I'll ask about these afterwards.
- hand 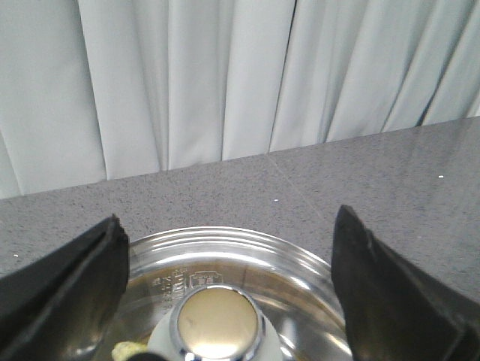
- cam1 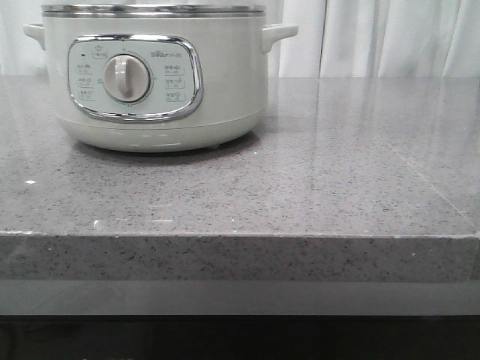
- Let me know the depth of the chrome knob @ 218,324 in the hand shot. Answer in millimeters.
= 169
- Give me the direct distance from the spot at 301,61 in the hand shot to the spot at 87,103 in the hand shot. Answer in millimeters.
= 326
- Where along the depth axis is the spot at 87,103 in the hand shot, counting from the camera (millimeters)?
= 483
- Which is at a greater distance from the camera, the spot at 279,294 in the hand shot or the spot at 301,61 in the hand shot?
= spot at 301,61 in the hand shot
